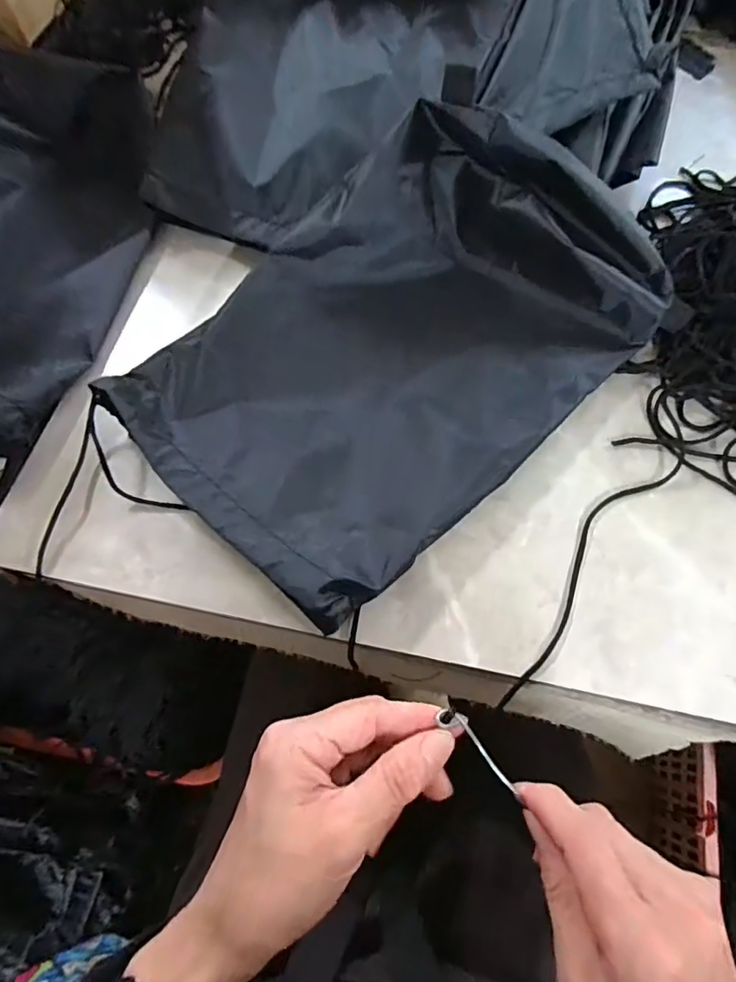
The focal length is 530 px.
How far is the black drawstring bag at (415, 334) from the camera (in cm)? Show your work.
Opposite edges: (200, 519), (588, 168)
Real size ≈ 39.2 cm
Apparent size = √((588 − 200)² + (519 − 168)²) = 523 px
Distance = focal length × real size / apparent size = 530 × 39.2 / 523 = 39.7 cm
